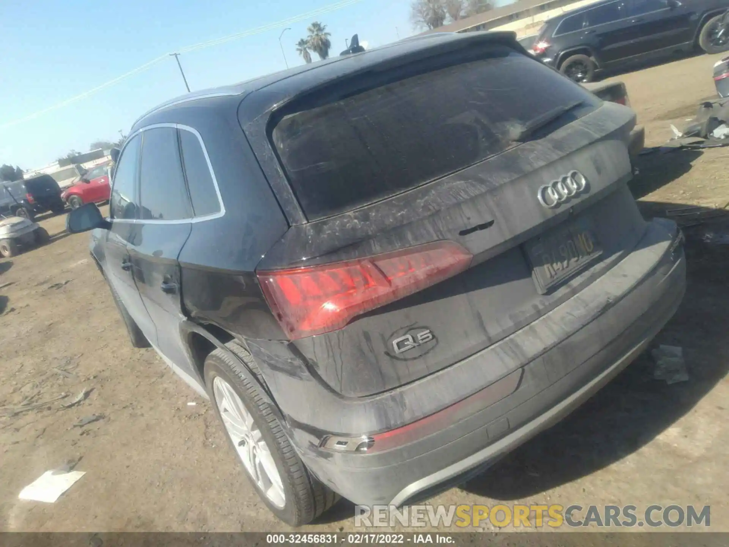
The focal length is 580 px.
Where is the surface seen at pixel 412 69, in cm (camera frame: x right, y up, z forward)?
(20, 86, 243)

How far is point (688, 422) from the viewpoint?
104 inches

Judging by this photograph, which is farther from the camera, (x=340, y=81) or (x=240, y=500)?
(x=240, y=500)

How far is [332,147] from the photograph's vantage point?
84.7 inches

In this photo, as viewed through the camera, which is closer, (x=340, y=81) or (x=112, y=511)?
(x=340, y=81)

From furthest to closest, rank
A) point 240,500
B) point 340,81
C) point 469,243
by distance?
point 240,500 → point 340,81 → point 469,243

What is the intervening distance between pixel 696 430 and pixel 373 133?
6.41 ft

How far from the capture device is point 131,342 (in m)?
5.40

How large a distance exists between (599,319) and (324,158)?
121 cm

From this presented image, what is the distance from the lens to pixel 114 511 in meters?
3.17

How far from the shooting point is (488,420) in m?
1.99

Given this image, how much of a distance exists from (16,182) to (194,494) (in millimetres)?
24683

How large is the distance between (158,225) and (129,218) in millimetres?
712

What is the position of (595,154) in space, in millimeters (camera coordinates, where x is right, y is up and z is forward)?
(927, 477, 2303)

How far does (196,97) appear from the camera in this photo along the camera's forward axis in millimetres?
2873

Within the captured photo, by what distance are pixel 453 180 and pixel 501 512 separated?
144 centimetres

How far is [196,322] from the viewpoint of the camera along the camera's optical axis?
2.70m

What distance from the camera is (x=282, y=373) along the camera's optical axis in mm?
2152

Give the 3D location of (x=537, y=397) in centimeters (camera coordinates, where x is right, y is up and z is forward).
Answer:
(62, -45, 206)

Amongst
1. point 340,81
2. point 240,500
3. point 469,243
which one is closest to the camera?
point 469,243

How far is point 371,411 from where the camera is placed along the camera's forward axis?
194cm

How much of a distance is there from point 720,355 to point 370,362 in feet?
6.85
